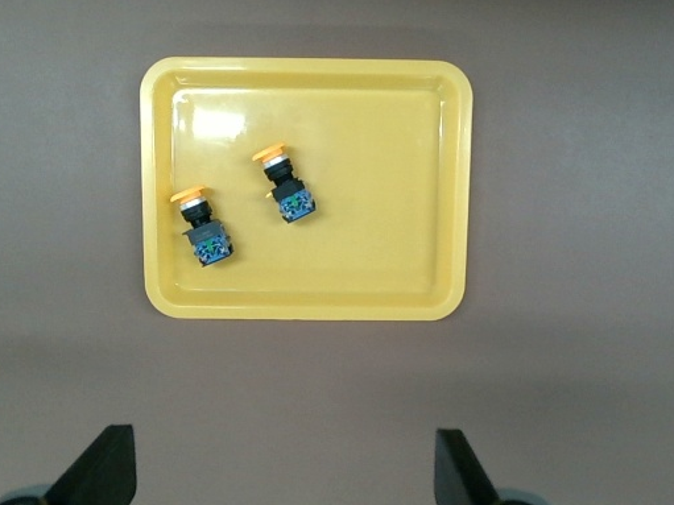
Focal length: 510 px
Specify the displacement of the fingertips to the yellow tray located at x=387, y=199, resolved along the gripper's left-right, up-down and forward-back axes.
Answer:
0.08 metres to the right / 0.07 metres up / 0.40 metres forward
